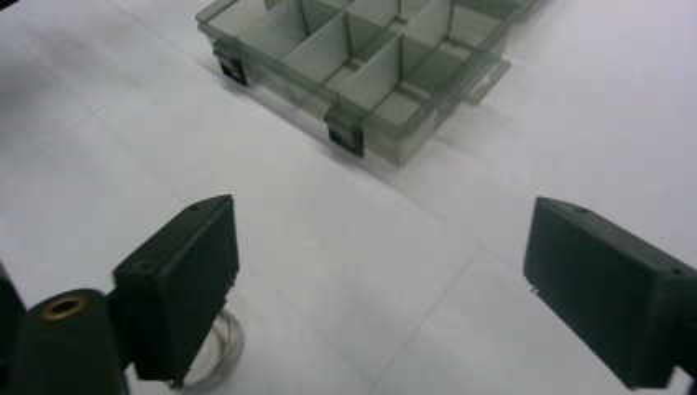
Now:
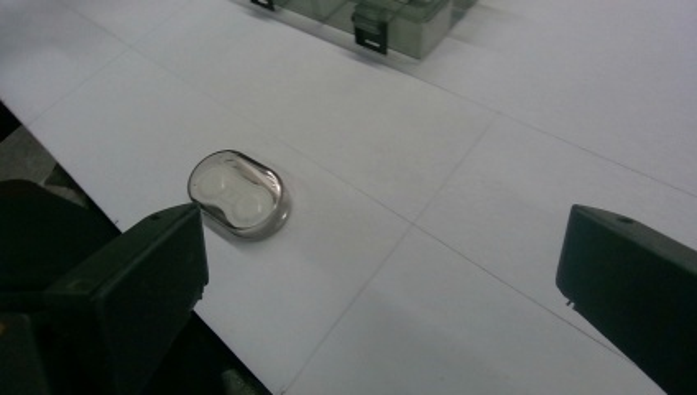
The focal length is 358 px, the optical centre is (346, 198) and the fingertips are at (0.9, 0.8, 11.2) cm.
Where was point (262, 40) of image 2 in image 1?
[232, 120]
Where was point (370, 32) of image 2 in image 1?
[344, 137]
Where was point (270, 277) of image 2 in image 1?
out of view
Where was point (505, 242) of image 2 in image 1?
out of view
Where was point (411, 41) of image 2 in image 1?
[389, 152]
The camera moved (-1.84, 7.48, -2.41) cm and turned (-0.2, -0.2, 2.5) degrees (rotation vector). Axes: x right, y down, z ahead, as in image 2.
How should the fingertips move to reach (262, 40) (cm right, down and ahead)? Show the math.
In image 1: (232, 120)
Lens distortion: small
Corrected for the turn = (232, 120) rotated by (0.2, 0.2, -2.5) degrees = (230, 124)
Disparity in y = 124 - 40 = 84 px
Pixels from centre = 124 - 198 = -74 px
Depth = (focal length * move down - pixels from centre * move ahead) / disparity = (358 * 7.48 - (-74) * (-2.41)) / 84 = (2677.84 - 178.34) / 84 = 2499.5 / 84 = 29.8 cm
Right of the camera = (x - centre x) * depth / focal length = (262 - 346) * 29.8 / 358 = -7.0 cm
Down from the camera = (y - centre y) * depth / focal length = (40 - 198) * 29.8 / 358 = -13.2 cm
From the fingertips = (right, down, depth) - fingertips = (-7.0, -13.2, 29.8) - (0.9, 0.8, 11.2) = (-7.9, -14.0, 18.6) cm
Is that point where the fingertips would close? no
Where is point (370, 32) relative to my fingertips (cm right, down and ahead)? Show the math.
In image 1: (344, 137)
Lens distortion: small
Corrected for the turn = (344, 137) rotated by (0.2, 0.2, -2.5) degrees = (343, 136)
Disparity in y = 136 - 32 = 104 px
Pixels from centre = 136 - 198 = -62 px
Depth = (focal length * move down - pixels from centre * move ahead) / disparity = (358 * 7.48 - (-62) * (-2.41)) / 104 = (2677.84 - 149.42) / 104 = 2528.42 / 104 = 24.3 cm
Right of the camera = (x - centre x) * depth / focal length = (370 - 346) * 24.3 / 358 = 1.6 cm
Down from the camera = (y - centre y) * depth / focal length = (32 - 198) * 24.3 / 358 = -11.3 cm
From the fingertips = (right, down, depth) - fingertips = (1.6, -11.3, 24.3) - (0.9, 0.8, 11.2) = (0.7, -12.1, 13.1) cm
Is that point where the fingertips would close? no
